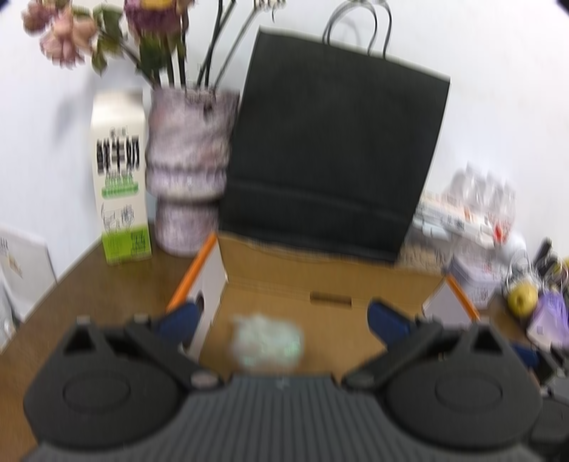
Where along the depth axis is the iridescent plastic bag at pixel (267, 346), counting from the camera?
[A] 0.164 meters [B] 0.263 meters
B
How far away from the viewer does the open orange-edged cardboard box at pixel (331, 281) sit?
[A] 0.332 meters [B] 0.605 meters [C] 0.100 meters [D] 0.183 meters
A
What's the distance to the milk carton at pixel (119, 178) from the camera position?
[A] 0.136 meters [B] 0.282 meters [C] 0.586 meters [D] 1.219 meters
B
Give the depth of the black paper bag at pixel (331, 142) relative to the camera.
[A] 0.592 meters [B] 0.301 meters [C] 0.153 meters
B
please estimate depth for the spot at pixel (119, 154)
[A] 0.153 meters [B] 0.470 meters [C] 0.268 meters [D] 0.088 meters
C
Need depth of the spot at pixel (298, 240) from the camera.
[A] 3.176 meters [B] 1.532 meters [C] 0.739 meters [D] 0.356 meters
D
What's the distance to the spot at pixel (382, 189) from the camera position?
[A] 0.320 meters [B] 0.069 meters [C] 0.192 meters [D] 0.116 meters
A
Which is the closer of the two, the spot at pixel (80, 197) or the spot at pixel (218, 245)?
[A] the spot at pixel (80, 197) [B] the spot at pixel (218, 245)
B
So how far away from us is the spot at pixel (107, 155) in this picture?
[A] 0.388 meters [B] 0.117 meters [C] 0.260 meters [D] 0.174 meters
C
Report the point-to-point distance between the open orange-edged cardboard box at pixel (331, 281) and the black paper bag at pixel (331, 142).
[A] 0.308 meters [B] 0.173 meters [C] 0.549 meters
B
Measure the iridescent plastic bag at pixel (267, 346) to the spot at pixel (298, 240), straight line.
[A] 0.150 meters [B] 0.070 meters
A
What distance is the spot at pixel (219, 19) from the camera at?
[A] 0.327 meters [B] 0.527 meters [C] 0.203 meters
C
